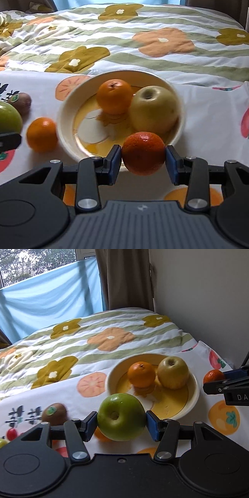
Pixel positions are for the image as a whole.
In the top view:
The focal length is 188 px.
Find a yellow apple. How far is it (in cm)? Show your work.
Location: (154, 109)
Opposite edges: (130, 105), (179, 114)
Span in pixels = sqrt((179 - 130)^2 + (114 - 105)^2) = 50 px
Real span ≈ 7.1 cm
Depth = focal length * real span / span in pixels = 188 * 7.1 / 50 = 26.7 cm
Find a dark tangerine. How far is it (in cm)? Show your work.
Location: (143, 153)
Opposite edges: (143, 131), (143, 175)
Span in pixels = 175 - 131 = 44 px
Real span ≈ 3.3 cm
Depth = focal length * real span / span in pixels = 188 * 3.3 / 44 = 14.1 cm
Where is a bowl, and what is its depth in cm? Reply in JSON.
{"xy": [66, 111], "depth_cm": 29.3}
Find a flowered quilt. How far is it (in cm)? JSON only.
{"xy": [139, 34], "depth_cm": 88.0}
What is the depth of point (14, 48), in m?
0.940
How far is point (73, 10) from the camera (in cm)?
117.2
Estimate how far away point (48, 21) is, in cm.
106.6
